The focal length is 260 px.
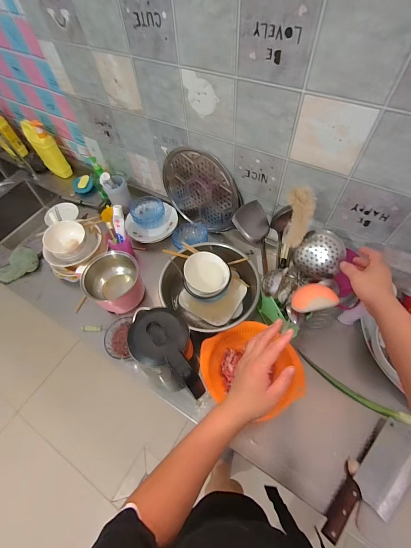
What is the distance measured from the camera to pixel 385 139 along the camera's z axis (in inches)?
19.90

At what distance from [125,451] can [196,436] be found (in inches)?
60.54

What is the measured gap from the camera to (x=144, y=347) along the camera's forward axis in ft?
1.746

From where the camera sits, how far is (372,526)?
21.60 inches

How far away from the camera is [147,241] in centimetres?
97.1

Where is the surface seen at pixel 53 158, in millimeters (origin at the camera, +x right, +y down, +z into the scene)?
(-683, -518, 1154)

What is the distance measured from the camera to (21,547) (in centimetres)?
132.7

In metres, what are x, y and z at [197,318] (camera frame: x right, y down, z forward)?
(-0.023, 0.134, 0.776)

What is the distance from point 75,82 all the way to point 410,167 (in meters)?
1.012

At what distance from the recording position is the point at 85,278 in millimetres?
787

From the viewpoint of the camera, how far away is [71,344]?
159.8 cm

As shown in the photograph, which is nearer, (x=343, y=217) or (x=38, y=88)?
(x=343, y=217)

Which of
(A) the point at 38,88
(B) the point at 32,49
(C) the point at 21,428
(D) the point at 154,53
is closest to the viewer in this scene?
(D) the point at 154,53

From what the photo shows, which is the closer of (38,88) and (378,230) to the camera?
(378,230)

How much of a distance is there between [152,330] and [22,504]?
65.50 inches

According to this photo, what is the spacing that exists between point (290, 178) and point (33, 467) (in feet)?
6.477

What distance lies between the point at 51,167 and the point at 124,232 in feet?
2.041

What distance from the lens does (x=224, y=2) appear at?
47.7cm

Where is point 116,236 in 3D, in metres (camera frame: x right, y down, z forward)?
(-0.311, -0.133, 0.905)

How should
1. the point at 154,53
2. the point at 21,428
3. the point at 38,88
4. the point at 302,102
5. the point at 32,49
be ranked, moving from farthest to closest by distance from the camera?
the point at 21,428
the point at 38,88
the point at 32,49
the point at 154,53
the point at 302,102

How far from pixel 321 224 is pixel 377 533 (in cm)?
72.1

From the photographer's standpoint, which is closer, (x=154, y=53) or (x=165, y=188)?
(x=154, y=53)

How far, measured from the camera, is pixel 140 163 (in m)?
1.017
